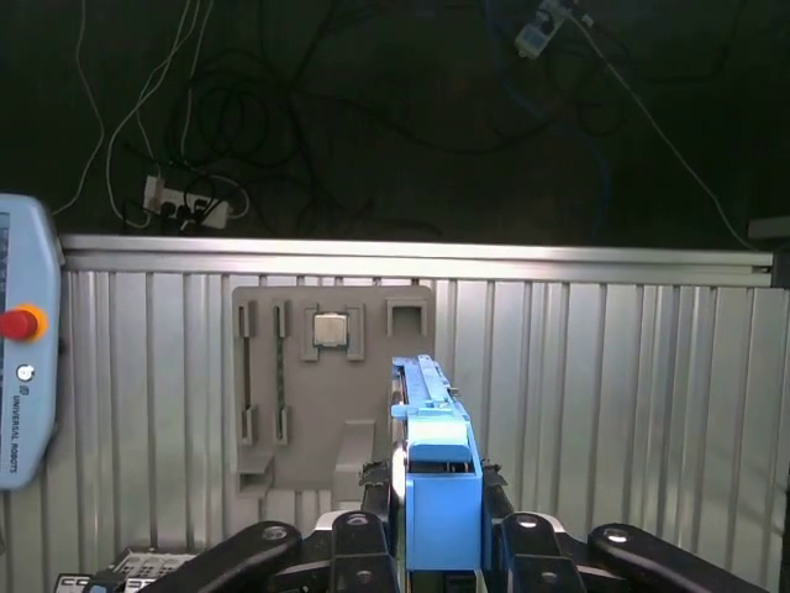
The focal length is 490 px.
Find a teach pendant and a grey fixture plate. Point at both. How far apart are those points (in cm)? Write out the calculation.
Teach pendant: pixel (19, 360), depth: about 47.5 cm
Grey fixture plate: pixel (327, 370), depth: about 50.8 cm
Offset in the image plane: about 30.0 cm
Depth offset = 50.8 - 47.5 = 3.3 cm
Total distance = sqrt(offset in the image plane^2 + depth offset^2) = sqrt(30.0^2 + 3.3^2) = 30.2 cm
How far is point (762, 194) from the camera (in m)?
1.335
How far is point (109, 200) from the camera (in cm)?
132.6
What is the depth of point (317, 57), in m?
1.288
